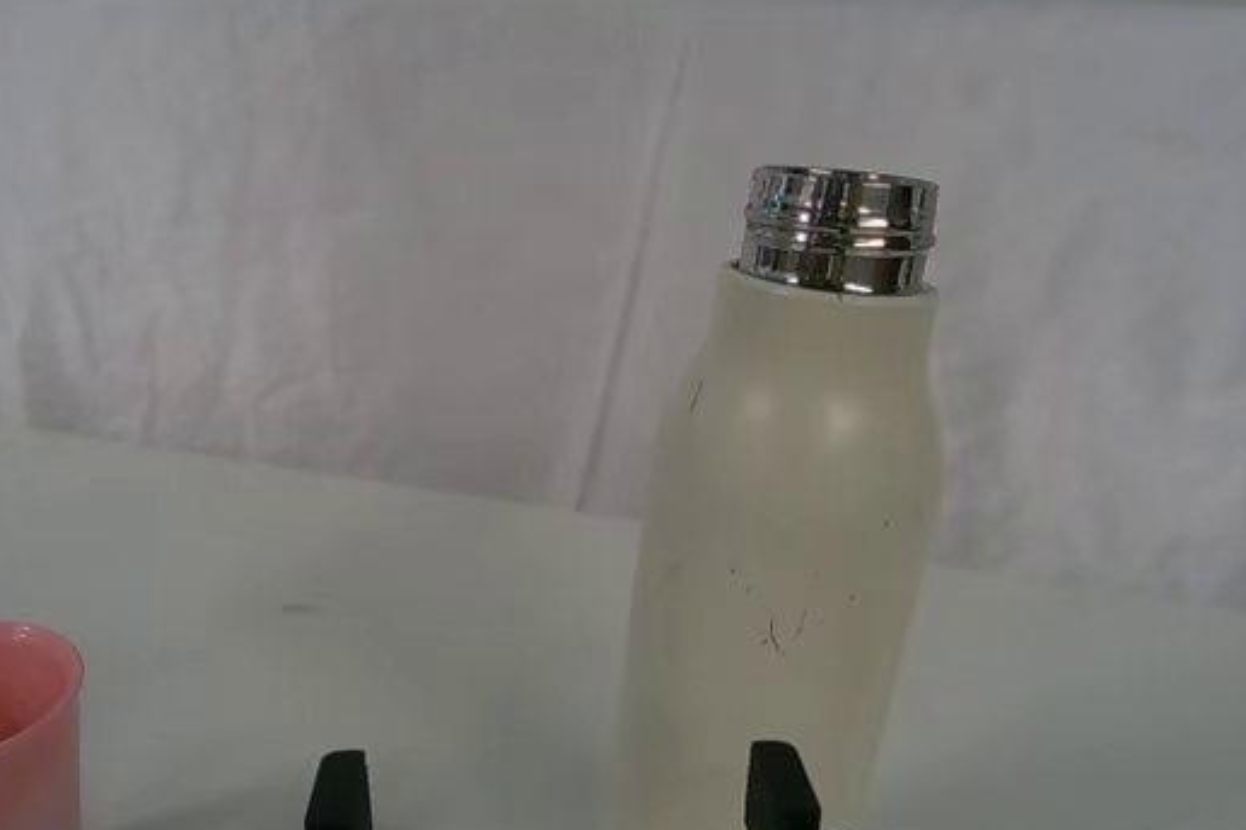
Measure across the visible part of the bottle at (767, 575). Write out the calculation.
True size ≈ 6.2 cm
Edges: (640, 556), (912, 597)
Apparent size = √((912 − 640)² + (597 − 556)²) = 275 px
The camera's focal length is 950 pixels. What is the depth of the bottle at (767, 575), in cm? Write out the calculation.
Depth = focal length × true size / apparent size = 950 × 6.2 / 275 = 21.4 cm
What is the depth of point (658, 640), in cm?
22.9
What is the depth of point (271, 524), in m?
0.544
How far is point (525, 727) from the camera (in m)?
0.383
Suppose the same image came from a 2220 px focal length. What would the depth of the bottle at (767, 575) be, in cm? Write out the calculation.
Depth = focal length × true size / apparent size = 2220 × 6.2 / 275 = 50.1 cm
